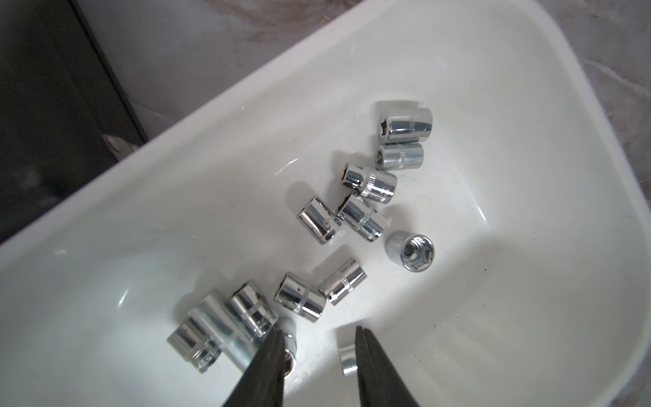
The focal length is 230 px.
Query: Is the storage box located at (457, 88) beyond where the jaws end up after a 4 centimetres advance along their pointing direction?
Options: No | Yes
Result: Yes
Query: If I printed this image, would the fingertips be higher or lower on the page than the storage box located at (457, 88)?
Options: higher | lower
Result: lower
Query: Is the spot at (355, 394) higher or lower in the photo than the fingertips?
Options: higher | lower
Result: lower
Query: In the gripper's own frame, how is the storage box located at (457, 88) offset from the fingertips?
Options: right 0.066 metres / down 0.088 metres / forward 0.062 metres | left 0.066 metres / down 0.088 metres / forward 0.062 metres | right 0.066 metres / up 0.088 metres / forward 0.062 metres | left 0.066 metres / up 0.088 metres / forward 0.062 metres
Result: right 0.066 metres / up 0.088 metres / forward 0.062 metres
